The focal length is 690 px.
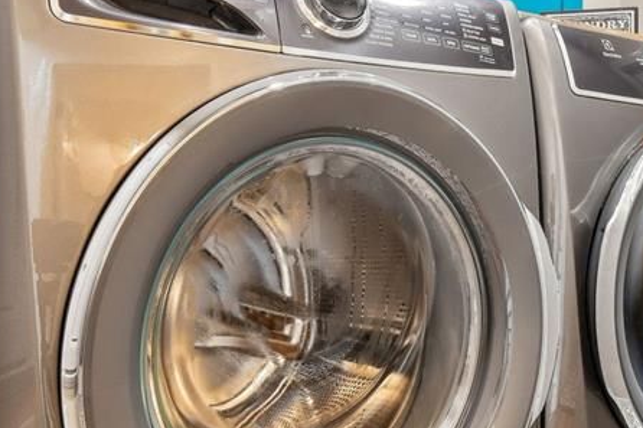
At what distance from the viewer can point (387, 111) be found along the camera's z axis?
687 mm

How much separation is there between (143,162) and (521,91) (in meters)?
0.48

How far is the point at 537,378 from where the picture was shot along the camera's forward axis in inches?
30.2

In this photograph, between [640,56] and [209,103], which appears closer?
[209,103]

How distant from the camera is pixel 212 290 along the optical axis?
792mm

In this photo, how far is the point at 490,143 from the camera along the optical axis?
81cm

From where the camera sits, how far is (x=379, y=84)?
0.69m

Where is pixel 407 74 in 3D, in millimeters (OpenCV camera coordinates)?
(97, -154, 756)

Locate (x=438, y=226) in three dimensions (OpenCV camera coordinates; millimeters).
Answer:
(140, 15, 790)

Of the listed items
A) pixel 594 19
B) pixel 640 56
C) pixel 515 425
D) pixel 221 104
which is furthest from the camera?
pixel 594 19

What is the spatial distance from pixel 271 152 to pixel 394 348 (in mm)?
325

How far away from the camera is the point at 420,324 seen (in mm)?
837

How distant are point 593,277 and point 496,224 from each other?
18 cm

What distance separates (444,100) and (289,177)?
0.65 ft

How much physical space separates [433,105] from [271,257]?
271mm

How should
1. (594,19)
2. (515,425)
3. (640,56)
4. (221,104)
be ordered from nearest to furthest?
(221,104), (515,425), (640,56), (594,19)

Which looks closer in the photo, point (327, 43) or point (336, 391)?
point (327, 43)

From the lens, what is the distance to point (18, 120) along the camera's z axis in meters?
0.58

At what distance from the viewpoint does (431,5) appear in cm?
82

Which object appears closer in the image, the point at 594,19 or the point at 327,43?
the point at 327,43

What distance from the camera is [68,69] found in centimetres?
59

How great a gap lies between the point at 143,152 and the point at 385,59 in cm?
28

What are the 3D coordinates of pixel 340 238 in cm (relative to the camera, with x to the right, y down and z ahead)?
(3, 3, 84)
